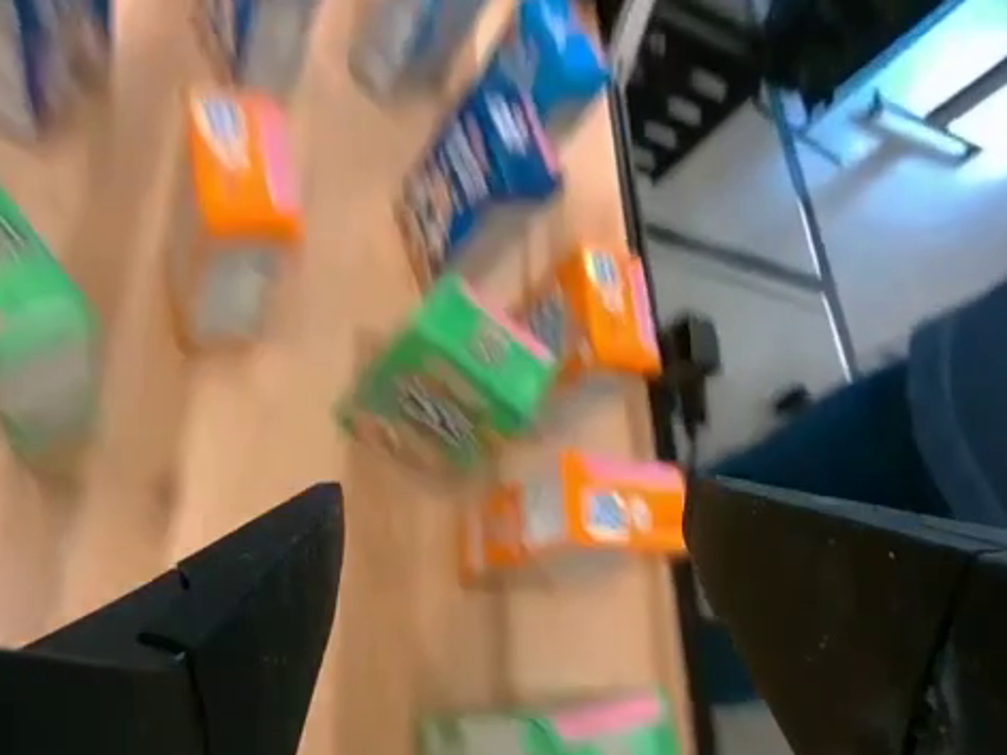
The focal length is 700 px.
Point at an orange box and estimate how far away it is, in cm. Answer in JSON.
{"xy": [240, 227], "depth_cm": 30.6}
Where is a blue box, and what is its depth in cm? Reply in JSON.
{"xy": [482, 182], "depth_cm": 39.6}
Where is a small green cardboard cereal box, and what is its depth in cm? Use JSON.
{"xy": [610, 734], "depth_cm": 29.2}
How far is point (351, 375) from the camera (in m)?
0.436
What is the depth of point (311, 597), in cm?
8.9
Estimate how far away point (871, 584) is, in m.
0.067
